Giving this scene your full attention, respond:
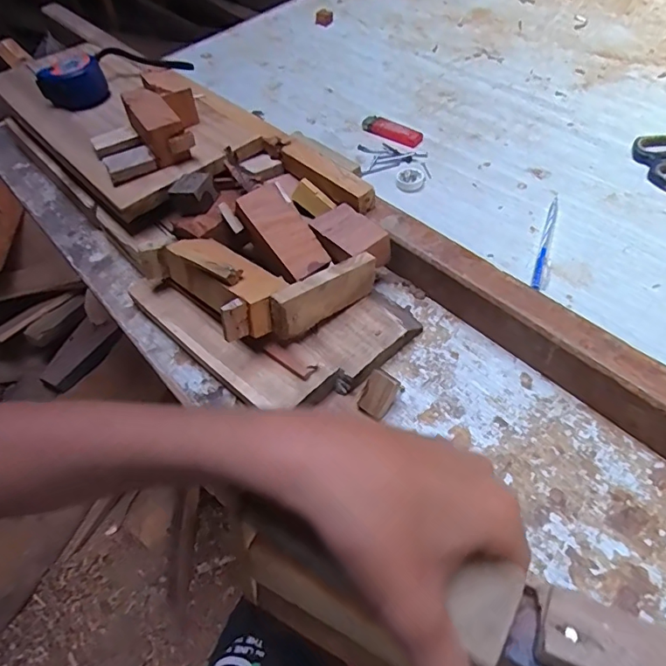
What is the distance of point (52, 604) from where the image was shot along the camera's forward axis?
102.4cm

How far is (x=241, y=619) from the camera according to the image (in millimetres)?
524

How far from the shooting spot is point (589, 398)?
37.8 centimetres

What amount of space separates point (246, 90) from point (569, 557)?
724 millimetres

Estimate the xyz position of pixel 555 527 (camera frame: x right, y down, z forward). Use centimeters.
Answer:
(15.0, 13.1, 33.7)

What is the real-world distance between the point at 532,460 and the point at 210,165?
0.41 m

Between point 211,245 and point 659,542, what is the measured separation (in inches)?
15.81

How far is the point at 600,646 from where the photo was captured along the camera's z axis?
0.21m

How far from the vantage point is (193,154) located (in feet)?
1.69

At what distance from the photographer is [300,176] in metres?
0.51

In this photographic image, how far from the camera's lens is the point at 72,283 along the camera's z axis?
1.34 meters

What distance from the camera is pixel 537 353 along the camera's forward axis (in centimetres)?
39.8

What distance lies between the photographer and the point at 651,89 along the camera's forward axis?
0.65m

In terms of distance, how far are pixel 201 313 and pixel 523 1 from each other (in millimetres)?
801

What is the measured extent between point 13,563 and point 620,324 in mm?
1201

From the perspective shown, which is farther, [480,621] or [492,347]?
[492,347]

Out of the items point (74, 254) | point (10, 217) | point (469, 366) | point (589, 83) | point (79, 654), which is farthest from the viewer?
point (10, 217)

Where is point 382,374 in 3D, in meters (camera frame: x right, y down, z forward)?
(0.038, 0.032, 0.389)

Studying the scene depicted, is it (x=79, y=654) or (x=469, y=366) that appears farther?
(x=79, y=654)

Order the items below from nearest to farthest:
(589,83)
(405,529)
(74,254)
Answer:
1. (405,529)
2. (74,254)
3. (589,83)

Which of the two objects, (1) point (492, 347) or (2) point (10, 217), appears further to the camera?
(2) point (10, 217)

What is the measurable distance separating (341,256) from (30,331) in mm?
1132

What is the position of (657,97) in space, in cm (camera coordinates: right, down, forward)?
(41.7, -30.2, 64.3)
